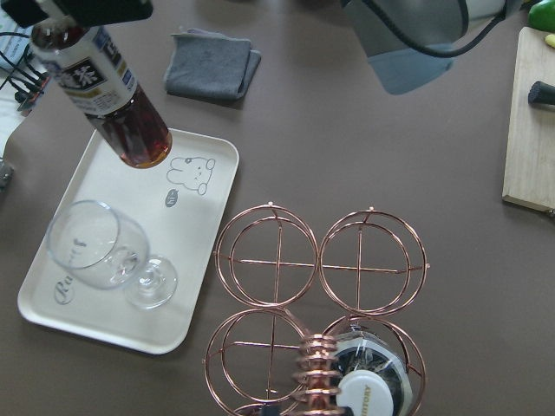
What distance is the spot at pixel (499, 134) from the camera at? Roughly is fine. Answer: approx. 0.59 metres
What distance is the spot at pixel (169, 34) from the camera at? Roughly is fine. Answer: approx. 0.66 metres
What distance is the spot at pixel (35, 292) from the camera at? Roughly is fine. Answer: approx. 0.50 metres
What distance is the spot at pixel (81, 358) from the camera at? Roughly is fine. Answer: approx. 0.47 metres
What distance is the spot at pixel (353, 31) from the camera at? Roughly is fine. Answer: approx. 0.66 metres
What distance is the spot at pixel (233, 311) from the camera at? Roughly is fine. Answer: approx. 0.50 metres
